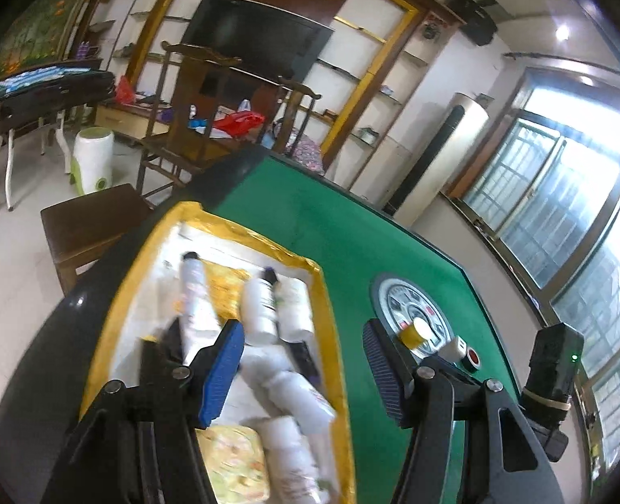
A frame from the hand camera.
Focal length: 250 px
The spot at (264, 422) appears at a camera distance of 15.0 centimeters.
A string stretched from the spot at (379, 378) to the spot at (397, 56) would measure 236.6 centimeters.
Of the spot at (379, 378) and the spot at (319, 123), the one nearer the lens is the spot at (379, 378).
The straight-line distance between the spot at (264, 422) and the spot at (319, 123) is 226.4 centimeters.
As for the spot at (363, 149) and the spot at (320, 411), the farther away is the spot at (363, 149).
